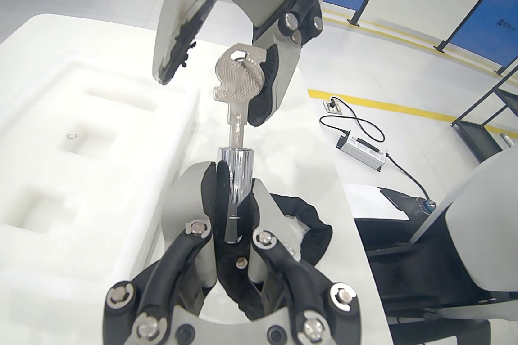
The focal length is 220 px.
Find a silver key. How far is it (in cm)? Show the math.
Position in the image: (238, 70)
Endpoints: (234, 147), (242, 43)
Span in pixels = sqrt((242 - 234)**2 + (147 - 43)**2) = 104 px
Actual span ~ 5.1 cm
Distance = focal length * actual span / span in pixels = 220 * 5.1 / 104 = 10.8 cm
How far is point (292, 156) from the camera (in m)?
0.355
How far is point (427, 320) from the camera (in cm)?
54.0
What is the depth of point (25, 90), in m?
0.261
